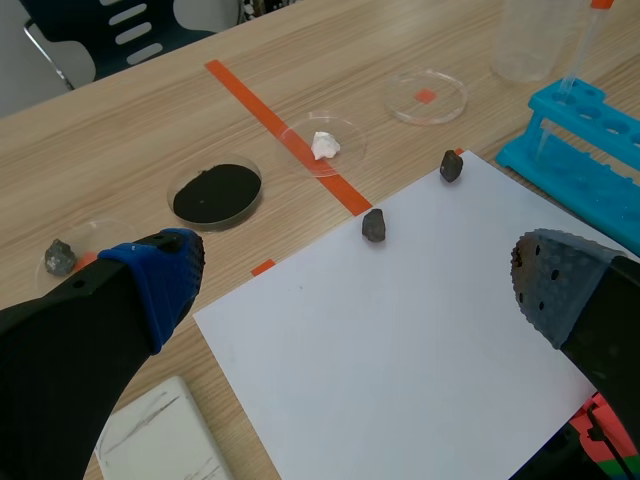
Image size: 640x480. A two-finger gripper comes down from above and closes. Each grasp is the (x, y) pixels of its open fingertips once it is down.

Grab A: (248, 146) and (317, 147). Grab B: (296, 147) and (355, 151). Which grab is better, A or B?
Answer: B

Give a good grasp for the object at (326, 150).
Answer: [[303, 148], [348, 150]]

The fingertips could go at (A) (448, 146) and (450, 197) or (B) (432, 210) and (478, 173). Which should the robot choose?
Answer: A

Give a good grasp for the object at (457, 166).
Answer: [[428, 167], [472, 176]]

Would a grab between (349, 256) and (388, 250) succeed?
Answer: No

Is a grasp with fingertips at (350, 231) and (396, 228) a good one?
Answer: Yes

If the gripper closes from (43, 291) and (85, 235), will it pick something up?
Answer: Yes

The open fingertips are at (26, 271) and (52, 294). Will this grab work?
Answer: No

